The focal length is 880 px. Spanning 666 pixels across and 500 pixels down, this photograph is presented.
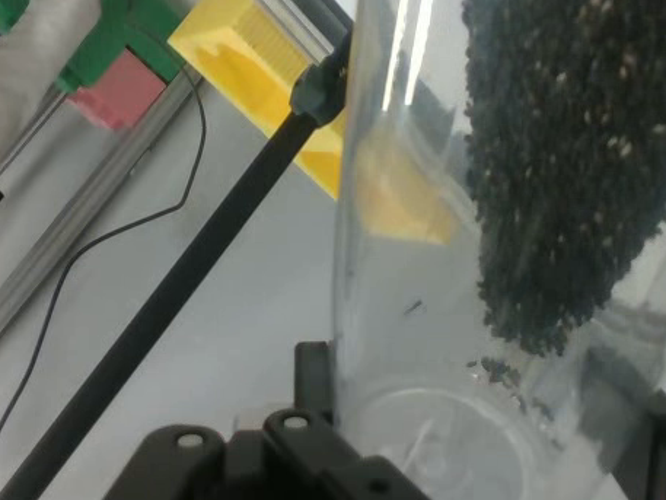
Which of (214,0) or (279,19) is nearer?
(279,19)

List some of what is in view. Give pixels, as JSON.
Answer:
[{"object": "black beads", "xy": [573, 133]}, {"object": "clear cup", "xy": [427, 236]}]

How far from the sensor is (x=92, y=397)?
0.569m

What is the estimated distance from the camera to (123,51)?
2391mm

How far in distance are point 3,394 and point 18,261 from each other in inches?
24.25

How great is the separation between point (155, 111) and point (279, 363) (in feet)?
4.330

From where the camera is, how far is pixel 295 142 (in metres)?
0.616

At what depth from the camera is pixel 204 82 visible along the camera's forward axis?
2.511m

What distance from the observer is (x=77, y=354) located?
200.0 cm

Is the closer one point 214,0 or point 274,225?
point 214,0

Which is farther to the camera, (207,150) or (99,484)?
(207,150)

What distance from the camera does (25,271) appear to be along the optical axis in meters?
2.322

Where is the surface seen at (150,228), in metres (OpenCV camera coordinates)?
(-0.452, -0.054, 2.176)

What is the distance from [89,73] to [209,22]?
5.408 feet

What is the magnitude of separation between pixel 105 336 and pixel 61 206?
2.646 ft

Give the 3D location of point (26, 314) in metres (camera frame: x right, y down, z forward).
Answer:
(-0.796, 0.167, 2.290)

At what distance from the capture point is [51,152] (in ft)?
10.175

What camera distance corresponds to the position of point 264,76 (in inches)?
34.43
